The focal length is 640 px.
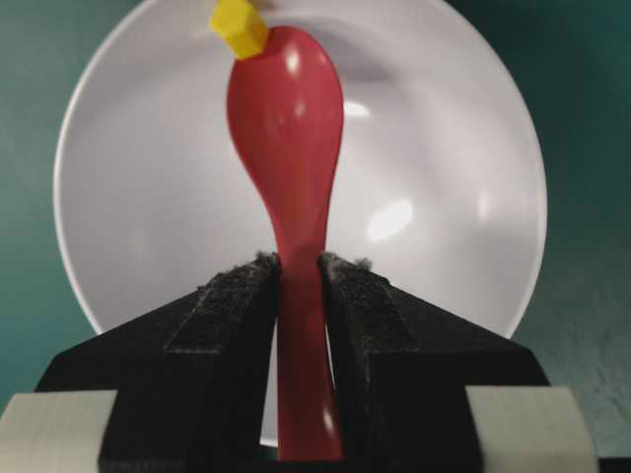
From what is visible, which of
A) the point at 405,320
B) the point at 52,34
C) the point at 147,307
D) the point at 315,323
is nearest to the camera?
the point at 405,320

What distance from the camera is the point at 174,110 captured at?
238 millimetres

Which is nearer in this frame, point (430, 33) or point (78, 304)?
point (430, 33)

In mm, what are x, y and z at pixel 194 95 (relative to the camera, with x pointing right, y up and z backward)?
(-44, 56, -239)

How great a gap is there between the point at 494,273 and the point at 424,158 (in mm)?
56

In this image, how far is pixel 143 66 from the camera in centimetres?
21.9

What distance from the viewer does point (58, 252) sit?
0.29 meters

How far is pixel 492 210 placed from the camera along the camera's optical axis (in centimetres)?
20.4

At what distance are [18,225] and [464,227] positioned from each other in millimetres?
203

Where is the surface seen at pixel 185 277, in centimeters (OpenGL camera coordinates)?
(-4.8, -1.2, -24.6)

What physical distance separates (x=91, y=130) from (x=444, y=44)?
0.392 feet

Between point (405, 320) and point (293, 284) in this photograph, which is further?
point (293, 284)

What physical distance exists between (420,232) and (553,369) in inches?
3.25

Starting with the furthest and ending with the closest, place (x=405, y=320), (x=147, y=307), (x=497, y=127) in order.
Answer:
1. (x=147, y=307)
2. (x=497, y=127)
3. (x=405, y=320)

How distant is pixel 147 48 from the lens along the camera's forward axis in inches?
8.41

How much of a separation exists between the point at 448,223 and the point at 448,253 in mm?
11

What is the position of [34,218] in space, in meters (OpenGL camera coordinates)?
(-0.127, 0.013, -0.293)

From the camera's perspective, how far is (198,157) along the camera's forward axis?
0.25 metres

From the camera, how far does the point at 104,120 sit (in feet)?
0.72

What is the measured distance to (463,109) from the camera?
0.21 meters

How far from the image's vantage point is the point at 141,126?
23.3 cm

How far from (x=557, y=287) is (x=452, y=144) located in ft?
0.25

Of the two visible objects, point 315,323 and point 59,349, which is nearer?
point 315,323
